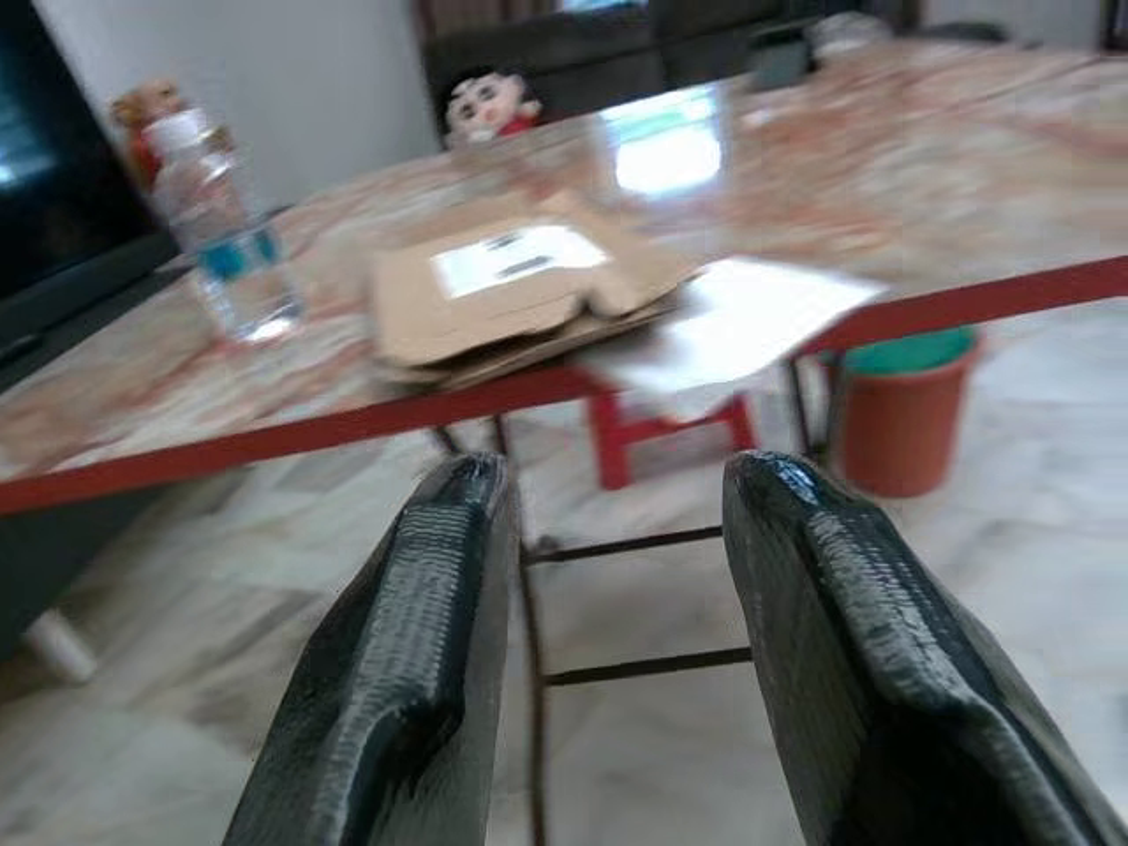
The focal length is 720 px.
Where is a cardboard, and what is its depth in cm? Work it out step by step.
Location: (534, 281)
Edges: (375, 324), (640, 236)
Size in pixels = sqrt((640 - 375)^2 + (324 - 236)^2) = 279 px
Physical size ≈ 16.6 cm
Depth = focal length * physical size / size in pixels = 720 * 16.6 / 279 = 42.8 cm
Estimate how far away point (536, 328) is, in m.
0.338
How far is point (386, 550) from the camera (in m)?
0.067
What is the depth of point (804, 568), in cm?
6.8
